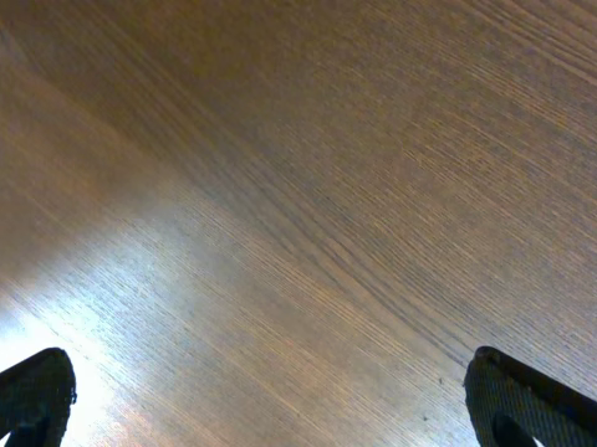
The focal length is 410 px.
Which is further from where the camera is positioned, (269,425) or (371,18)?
(269,425)

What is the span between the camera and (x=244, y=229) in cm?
27.6

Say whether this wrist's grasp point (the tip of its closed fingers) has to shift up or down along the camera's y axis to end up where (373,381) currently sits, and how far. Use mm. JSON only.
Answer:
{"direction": "down", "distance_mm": 73}

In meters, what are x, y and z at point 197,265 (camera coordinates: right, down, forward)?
(-0.075, 0.031, 0.293)

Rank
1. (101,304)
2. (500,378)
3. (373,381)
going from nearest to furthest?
(500,378) < (373,381) < (101,304)

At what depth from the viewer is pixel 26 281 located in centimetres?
34.8

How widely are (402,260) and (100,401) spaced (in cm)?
30.0

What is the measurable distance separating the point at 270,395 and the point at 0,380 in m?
0.253

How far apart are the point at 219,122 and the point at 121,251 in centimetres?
13.3

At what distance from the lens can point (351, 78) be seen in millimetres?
236

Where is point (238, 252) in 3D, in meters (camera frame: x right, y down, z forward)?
(-0.042, 0.021, 0.281)

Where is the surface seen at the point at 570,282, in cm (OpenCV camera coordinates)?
(14.9, 3.3, 22.9)

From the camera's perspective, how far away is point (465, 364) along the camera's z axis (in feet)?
0.835

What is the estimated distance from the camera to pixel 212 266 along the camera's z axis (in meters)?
0.290

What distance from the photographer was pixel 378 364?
0.889ft

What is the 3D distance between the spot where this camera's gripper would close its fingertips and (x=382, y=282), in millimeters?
173

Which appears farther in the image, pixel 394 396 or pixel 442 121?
pixel 394 396

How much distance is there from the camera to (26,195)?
1.068ft

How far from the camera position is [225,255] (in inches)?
11.21

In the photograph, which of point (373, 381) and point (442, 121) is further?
point (373, 381)

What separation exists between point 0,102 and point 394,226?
32.3cm

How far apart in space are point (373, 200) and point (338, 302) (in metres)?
0.072

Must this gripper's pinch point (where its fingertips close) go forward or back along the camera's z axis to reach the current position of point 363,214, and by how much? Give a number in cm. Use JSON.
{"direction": "forward", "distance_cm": 15.6}

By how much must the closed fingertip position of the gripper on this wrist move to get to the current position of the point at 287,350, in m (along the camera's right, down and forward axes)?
(-0.001, 0.057, 0.193)

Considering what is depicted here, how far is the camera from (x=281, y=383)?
29.6 cm

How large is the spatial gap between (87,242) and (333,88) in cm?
22.8

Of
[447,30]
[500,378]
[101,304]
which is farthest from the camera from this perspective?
[101,304]
